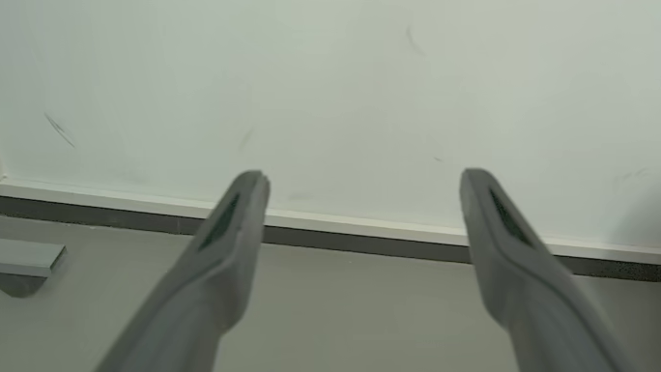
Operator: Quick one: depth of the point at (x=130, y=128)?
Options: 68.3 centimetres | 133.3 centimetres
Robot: 68.3 centimetres
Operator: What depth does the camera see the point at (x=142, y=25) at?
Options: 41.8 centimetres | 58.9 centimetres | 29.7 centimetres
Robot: 58.9 centimetres
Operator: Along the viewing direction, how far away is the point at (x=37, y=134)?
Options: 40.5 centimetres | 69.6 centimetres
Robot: 69.6 centimetres
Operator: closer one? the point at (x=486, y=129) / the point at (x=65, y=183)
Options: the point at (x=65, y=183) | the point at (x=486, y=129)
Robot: the point at (x=486, y=129)
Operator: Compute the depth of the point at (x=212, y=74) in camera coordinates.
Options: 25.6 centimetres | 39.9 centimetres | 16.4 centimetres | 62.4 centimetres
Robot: 62.4 centimetres
